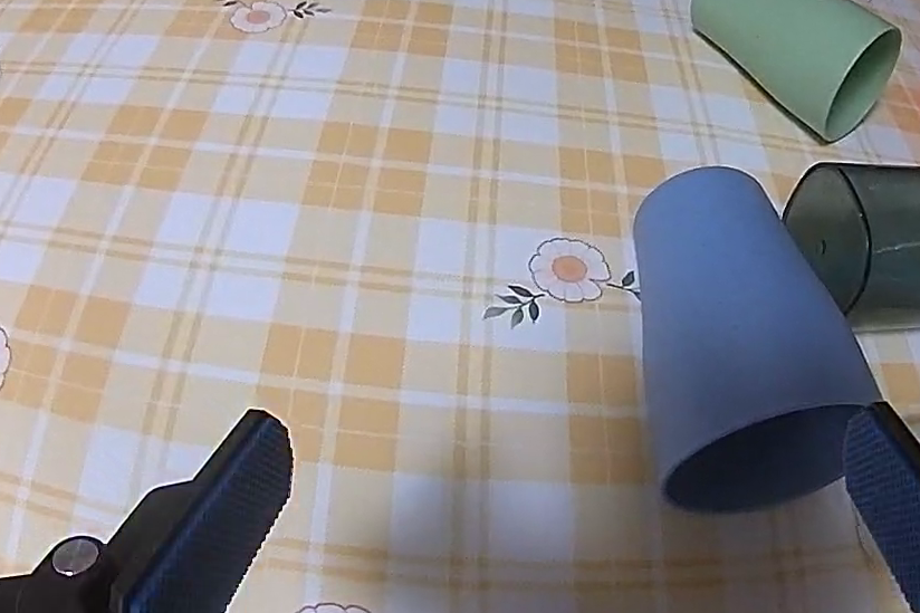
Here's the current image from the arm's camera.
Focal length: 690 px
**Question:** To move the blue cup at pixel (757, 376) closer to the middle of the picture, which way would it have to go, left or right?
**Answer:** left

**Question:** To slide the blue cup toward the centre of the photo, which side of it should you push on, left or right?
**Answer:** right

